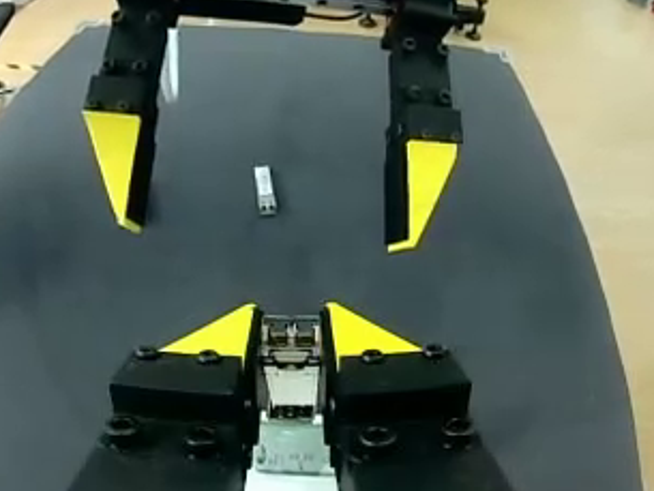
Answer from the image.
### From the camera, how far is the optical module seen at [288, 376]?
11.5 cm

